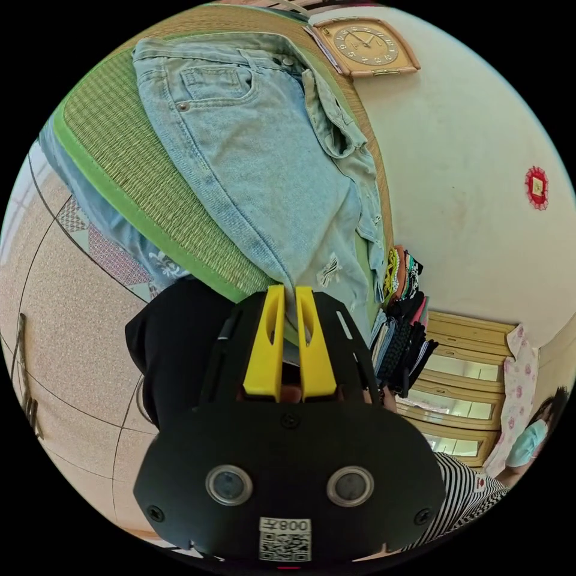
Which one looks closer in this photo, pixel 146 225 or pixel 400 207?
pixel 146 225

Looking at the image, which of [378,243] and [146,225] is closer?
[146,225]

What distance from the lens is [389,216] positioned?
0.765 m

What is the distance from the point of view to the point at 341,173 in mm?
276

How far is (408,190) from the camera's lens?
646 millimetres

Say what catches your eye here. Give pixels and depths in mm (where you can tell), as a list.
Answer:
- green straw mat (119,137)
- wooden cabinet (462,372)
- light blue jeans (258,156): 150 mm
- clock (362,45)

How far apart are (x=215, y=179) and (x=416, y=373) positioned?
0.945 meters

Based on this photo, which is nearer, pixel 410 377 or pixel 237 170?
pixel 237 170

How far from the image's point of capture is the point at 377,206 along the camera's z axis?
50.4 centimetres

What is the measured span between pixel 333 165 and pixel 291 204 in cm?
16.1

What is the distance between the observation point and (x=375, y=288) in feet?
2.096

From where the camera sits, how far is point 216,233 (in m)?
0.141

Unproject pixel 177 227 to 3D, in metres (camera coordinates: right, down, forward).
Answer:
(-0.090, -0.052, 0.112)

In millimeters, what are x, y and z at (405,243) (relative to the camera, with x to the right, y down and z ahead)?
(741, -317, 909)

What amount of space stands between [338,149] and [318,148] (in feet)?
0.272

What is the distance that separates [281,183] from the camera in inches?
7.10

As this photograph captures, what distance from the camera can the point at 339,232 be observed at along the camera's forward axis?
0.968 ft

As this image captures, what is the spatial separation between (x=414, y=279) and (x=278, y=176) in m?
0.941
